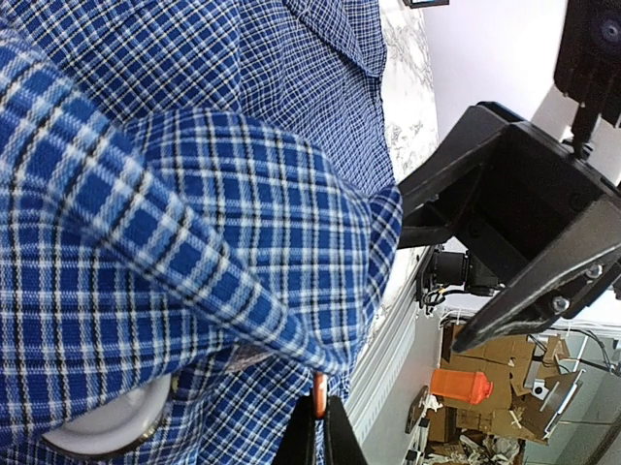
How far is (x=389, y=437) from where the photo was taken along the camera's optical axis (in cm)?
47.1

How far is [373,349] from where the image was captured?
350mm

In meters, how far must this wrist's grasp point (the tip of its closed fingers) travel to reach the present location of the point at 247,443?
0.04

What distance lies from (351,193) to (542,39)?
0.73 meters

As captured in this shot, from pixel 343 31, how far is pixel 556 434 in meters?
3.67

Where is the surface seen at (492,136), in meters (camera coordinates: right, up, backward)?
(0.069, 0.040, -0.111)

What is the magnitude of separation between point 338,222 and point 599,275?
0.10m

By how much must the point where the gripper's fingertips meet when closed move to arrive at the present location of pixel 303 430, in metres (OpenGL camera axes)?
(-0.004, 0.006, 0.022)

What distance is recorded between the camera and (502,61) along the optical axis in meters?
0.55

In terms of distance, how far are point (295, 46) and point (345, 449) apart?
0.21 m

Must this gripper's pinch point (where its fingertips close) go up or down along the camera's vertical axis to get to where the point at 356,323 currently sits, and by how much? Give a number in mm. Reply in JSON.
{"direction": "up", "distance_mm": 33}

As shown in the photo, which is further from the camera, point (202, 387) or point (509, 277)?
point (509, 277)

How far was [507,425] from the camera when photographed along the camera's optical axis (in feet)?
7.41

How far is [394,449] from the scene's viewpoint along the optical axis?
52.5 cm

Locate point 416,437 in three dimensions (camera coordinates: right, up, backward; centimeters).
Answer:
(26.8, -53.3, -74.1)

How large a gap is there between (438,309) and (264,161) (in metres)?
0.75

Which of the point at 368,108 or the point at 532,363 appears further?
the point at 532,363

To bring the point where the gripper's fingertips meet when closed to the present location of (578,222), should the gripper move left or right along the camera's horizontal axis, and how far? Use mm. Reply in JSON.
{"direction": "right", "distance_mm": 84}

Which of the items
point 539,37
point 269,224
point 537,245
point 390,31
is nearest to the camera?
point 269,224

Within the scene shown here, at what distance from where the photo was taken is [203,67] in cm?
10.0

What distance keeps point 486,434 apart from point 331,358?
3402mm

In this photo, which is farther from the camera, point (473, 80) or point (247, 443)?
point (473, 80)

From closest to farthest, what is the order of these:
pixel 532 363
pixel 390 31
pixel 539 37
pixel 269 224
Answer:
pixel 269 224
pixel 390 31
pixel 539 37
pixel 532 363

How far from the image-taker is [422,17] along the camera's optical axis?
545mm

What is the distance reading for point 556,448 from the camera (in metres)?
2.22

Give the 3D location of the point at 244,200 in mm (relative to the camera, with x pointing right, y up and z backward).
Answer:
(-14, 7, -61)

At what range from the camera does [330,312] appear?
72mm
